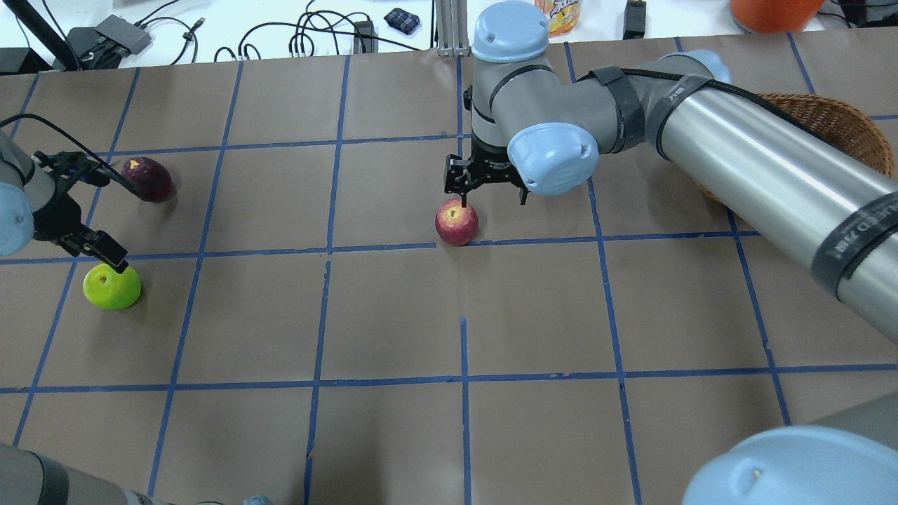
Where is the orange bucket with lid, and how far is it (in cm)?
(758, 17), 110.9 cm
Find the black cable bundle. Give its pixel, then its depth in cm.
(363, 30), 118.6 cm
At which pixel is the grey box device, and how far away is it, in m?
(133, 38), 1.228 m
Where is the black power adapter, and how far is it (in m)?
(635, 12), 1.175 m
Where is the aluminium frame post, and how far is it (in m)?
(452, 15), 0.976 m
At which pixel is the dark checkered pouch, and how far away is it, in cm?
(405, 22), 121.0 cm
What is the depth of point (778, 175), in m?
0.343
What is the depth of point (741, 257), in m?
0.843
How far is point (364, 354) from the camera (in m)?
0.810
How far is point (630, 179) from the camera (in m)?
0.919
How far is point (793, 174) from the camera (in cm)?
33.5
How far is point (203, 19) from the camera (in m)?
1.288
